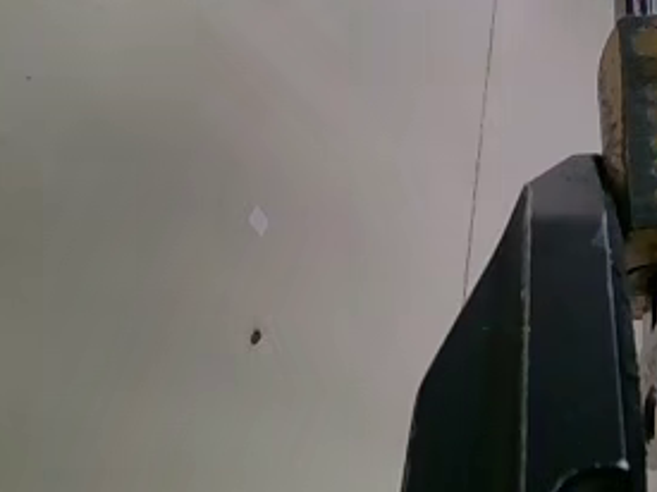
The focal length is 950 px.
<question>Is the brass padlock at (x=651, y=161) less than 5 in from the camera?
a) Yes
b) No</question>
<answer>a)</answer>
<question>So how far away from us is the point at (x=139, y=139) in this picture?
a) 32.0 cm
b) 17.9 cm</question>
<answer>b)</answer>
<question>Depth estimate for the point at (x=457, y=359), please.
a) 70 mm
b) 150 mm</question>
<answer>a)</answer>
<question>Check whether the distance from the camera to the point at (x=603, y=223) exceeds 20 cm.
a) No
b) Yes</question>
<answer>a)</answer>
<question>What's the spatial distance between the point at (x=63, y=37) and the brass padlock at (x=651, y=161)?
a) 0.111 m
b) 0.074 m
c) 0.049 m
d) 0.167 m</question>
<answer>a)</answer>
